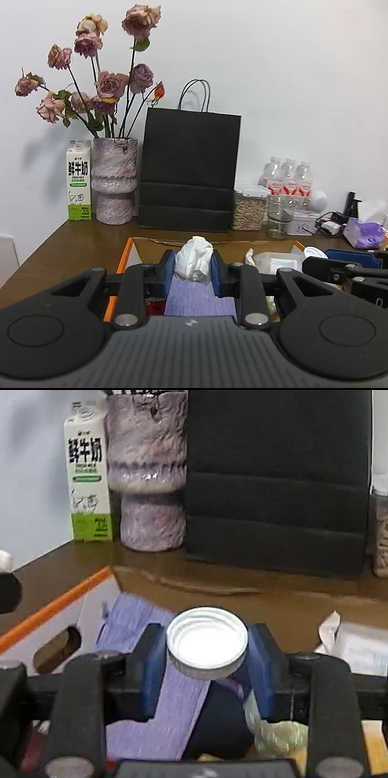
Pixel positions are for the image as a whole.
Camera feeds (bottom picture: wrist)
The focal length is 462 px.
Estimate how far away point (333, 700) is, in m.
0.077
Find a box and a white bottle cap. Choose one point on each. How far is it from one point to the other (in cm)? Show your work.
Box: pixel (58, 612), depth ≈ 38.2 cm
White bottle cap: pixel (206, 641), depth ≈ 14.3 cm
Difference across the image ≈ 13.5 cm
Depth difference = 38.2 - 14.3 = 23.9 cm
Straight-line distance = √(difference across the image² + depth difference²) = √(13.5² + 23.9²) = 27.4 cm
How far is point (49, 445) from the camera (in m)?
0.876
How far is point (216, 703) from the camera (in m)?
0.319
